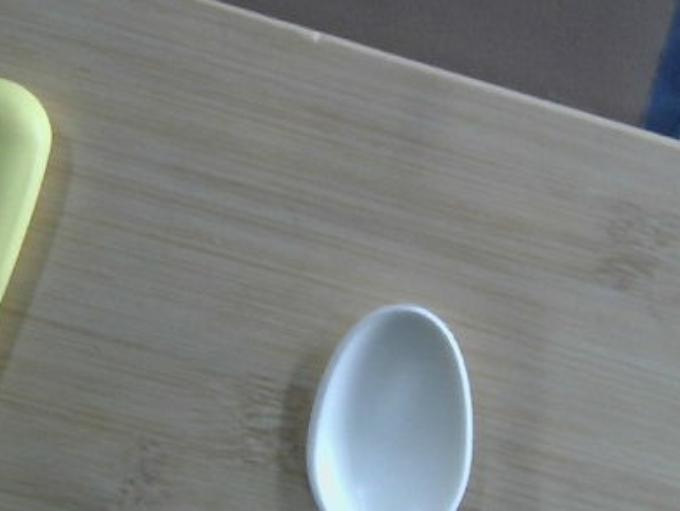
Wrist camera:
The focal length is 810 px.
**So how far away from us is the spot at 176,325 in this picture?**
0.172 m

**How far away does the spot at 61,288 sit from the point where this was shot?**
0.170 m

**Tell me the distance from the viewpoint to the spot at 95,360.**
0.171 m

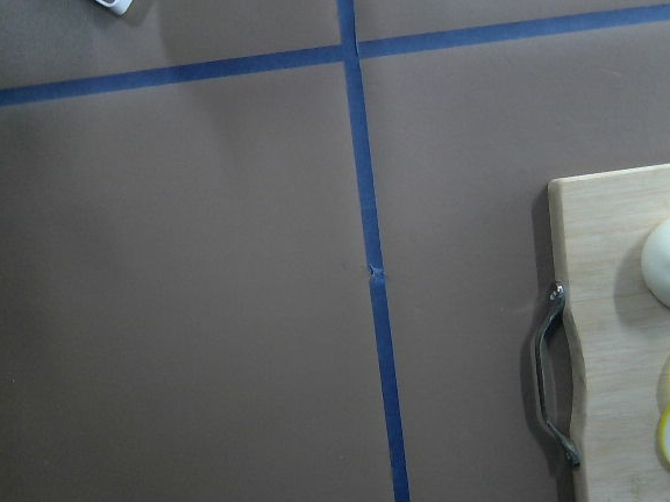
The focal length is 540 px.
**So how far away from us is the spot at 4,432 in this picture?**
0.332 m

**How far away does the spot at 578,339 sit from the point where this was shot?**
0.317 m

**Tell me the distance from the viewpoint to the spot at 669,440.**
0.316 m

